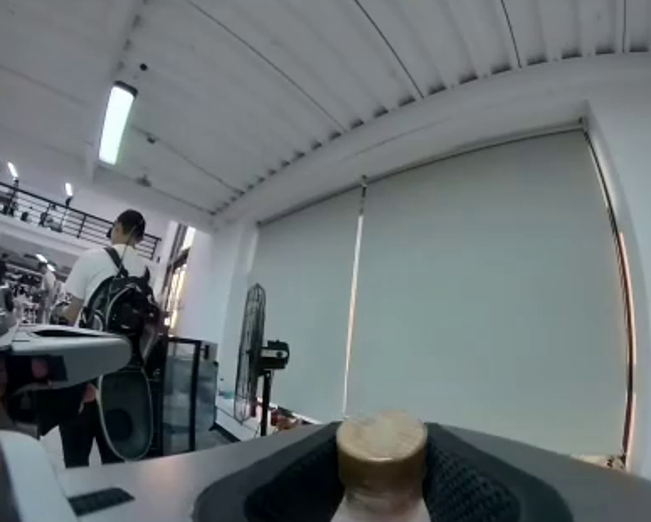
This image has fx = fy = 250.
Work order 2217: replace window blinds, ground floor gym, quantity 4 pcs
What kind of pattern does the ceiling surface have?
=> The ceiling has long parallel ridges, like corrugated panels.
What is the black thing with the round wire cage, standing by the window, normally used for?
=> It is a fan, normally used to blow air around and keep people cool.
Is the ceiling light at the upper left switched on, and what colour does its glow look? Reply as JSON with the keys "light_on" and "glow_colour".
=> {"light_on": true, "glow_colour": "white"}
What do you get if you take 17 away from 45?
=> 28
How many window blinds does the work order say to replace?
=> 4 pcs
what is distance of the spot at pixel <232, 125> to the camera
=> 7 ft
